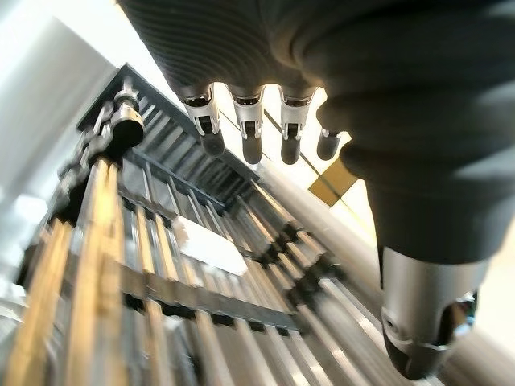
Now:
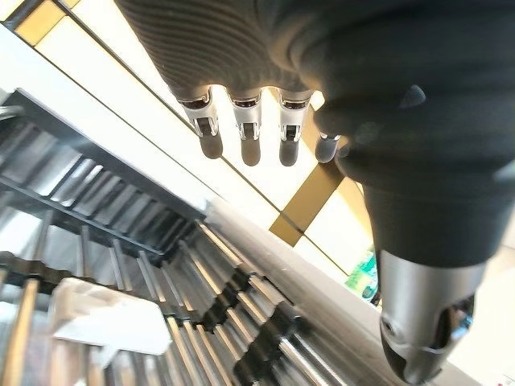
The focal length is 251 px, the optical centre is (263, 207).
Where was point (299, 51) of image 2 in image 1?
on the gripper
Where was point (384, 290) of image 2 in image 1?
on the gripper
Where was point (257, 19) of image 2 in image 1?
on the gripper
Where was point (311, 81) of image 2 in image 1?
on the gripper
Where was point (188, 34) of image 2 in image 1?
on the gripper
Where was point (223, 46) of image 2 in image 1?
on the gripper
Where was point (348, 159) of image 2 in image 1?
on the gripper
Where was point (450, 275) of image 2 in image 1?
on the gripper
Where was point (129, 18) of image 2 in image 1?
on the gripper
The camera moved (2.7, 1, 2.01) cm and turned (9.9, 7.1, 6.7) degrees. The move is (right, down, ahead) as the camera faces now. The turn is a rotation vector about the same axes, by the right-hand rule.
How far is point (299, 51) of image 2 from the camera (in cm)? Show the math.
Match in image 1: it moves with the camera, so can't triangulate
Depth: about 5.5 cm
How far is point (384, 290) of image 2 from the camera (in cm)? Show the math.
Match in image 1: it moves with the camera, so can't triangulate
Depth: about 7.6 cm
